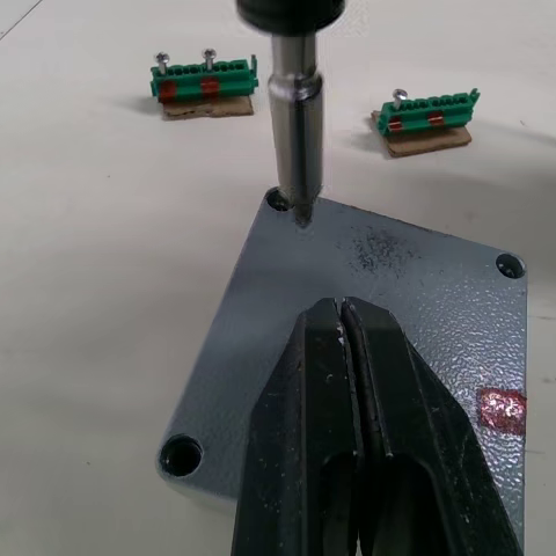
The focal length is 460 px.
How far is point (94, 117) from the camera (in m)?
0.212
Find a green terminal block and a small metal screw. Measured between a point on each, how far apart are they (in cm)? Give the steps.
Green terminal block: pixel (451, 110), depth ≈ 20.9 cm
Small metal screw: pixel (400, 95), depth ≈ 19.8 cm
Offset across the image ≈ 2.6 cm
Depth offset = 20.9 - 19.8 = 1.1 cm
Distance = sqrt(offset across the image^2 + depth offset^2) = sqrt(2.6^2 + 1.1^2) = 2.8 cm
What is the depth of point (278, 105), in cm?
7.6
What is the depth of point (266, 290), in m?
0.111
